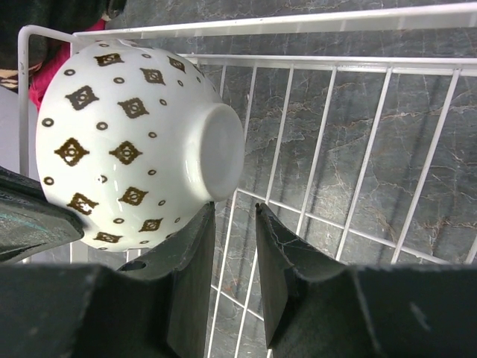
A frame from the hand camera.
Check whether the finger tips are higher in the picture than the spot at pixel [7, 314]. Yes
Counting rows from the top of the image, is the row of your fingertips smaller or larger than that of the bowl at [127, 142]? Larger
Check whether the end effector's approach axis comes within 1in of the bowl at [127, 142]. No
